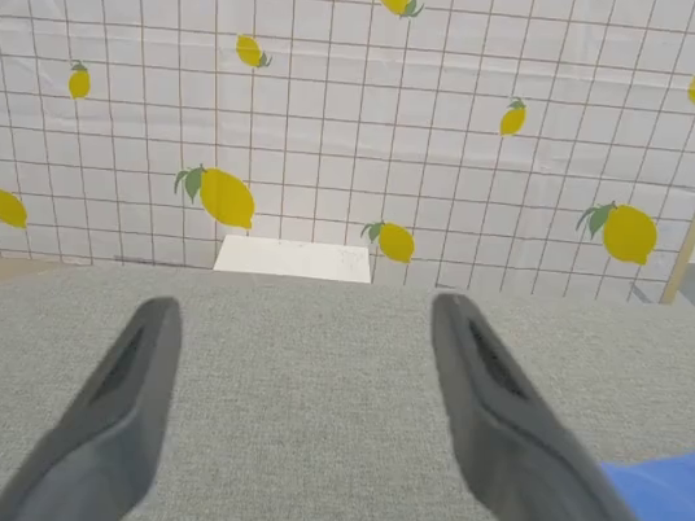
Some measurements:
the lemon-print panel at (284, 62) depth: 83.9 centimeters
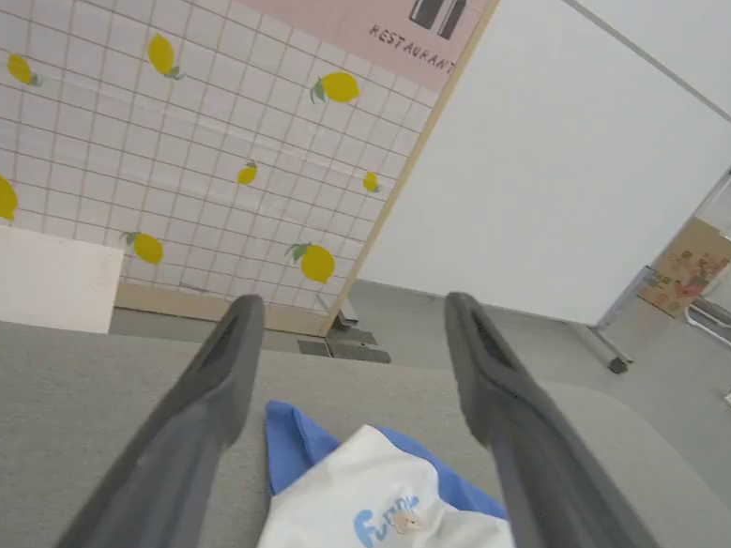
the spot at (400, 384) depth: 51.4 centimeters
